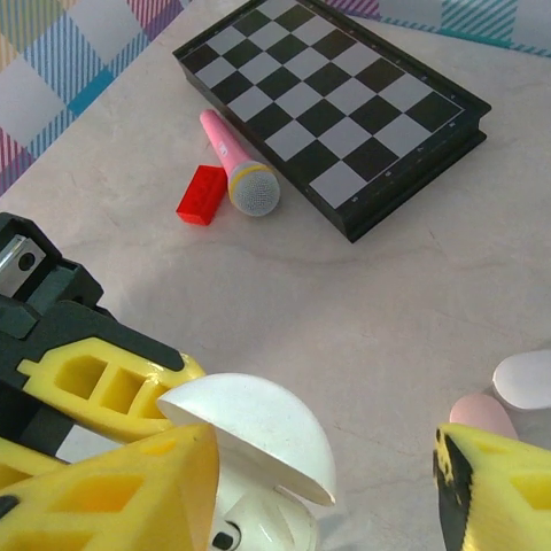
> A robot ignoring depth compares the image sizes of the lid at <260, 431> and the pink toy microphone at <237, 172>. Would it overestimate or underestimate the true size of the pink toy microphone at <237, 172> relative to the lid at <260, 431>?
underestimate
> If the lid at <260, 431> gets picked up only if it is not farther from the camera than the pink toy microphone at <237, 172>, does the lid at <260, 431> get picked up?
yes
